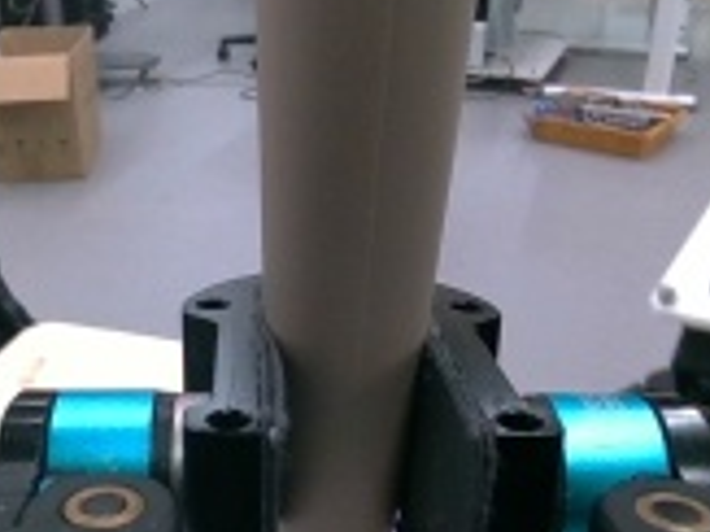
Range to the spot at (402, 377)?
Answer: About 0.3 feet.
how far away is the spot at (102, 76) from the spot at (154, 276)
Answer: About 5.8 feet.
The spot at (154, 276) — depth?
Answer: About 7.3 feet.
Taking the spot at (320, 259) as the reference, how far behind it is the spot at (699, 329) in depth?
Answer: About 0.8 feet.
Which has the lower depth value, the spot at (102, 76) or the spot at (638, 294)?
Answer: The spot at (638, 294).
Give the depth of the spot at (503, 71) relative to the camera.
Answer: About 11.9 feet.
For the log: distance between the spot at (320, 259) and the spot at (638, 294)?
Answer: About 7.3 feet.
